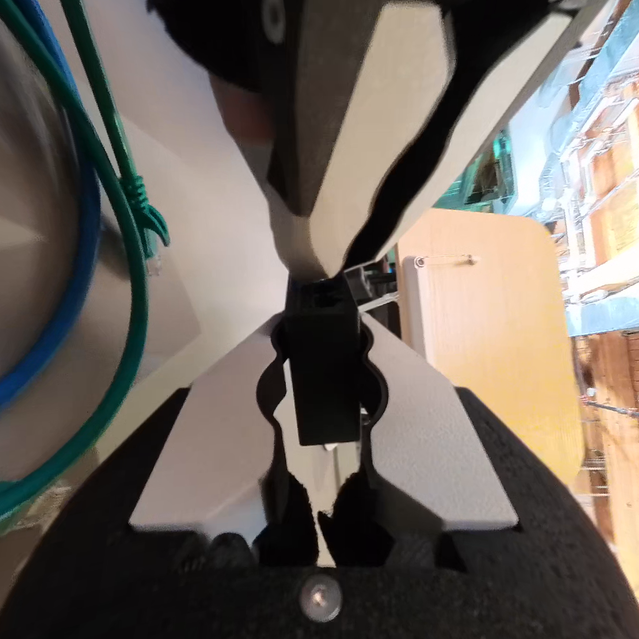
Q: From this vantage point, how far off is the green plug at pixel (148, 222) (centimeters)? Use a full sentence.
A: Relative to the camera, the green plug at pixel (148, 222) sits at a depth of 15.2 centimeters.
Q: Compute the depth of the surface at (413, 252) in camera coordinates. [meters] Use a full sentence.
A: From where the picture was taken, the surface at (413, 252) is about 0.418 meters away.
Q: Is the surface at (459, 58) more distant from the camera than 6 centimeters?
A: yes
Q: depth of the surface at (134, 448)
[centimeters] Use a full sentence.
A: In this image, the depth of the surface at (134, 448) is roughly 7.5 centimeters.
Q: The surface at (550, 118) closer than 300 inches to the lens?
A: yes
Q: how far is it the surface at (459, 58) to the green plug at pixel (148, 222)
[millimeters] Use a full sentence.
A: Taking depth into account, the surface at (459, 58) and the green plug at pixel (148, 222) are 123 millimeters apart.
